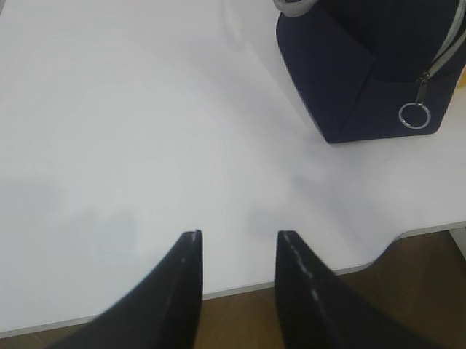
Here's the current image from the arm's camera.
Query: State the lateral offset of the bag @ x=376, y=67 with respect to the gripper tips.
Options: 4.2 inches left | 4.2 inches right
Result: 4.2 inches right
Query: Right or left: which way to slide the gripper toward the zipper @ x=448, y=49?
Options: right | left
Result: right
Query: Up or down, in the image from the gripper's camera, to point the fingers at the grey handle strap @ x=293, y=12?
Options: up | down
Result: up
Query: Relative to where the hand is now, is the grey handle strap @ x=293, y=12 left or right?
Options: right | left
Result: right
Query: Estimate the distance from the camera to the grey handle strap @ x=293, y=12.
Options: 6.8 inches | 11.8 inches | 3.9 inches
Result: 11.8 inches
